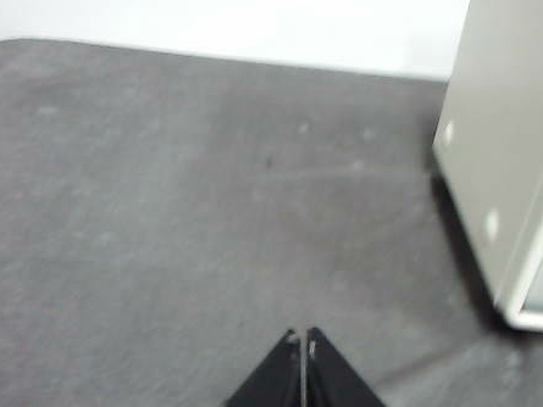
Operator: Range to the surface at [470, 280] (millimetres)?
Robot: Roughly 345 mm from the viewpoint.
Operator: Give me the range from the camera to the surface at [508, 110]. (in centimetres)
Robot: Roughly 29.3 cm from the viewpoint.
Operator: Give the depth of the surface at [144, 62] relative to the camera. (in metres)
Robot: About 0.662 m.
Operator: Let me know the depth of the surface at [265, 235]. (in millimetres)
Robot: The depth is 374 mm.
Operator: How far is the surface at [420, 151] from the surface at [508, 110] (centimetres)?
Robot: Around 21.7 cm.
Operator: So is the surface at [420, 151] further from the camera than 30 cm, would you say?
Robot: yes
